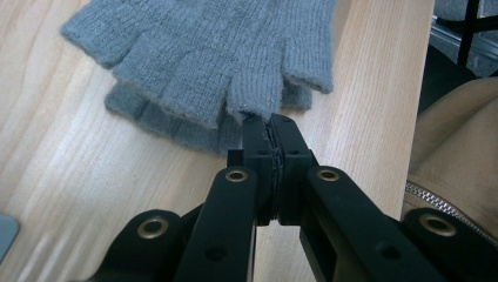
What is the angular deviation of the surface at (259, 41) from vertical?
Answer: 85°.
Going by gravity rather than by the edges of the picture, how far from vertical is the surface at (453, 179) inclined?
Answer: 63°.
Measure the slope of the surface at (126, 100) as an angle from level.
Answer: 7°.
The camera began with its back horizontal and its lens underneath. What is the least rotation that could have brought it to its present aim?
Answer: 17°.
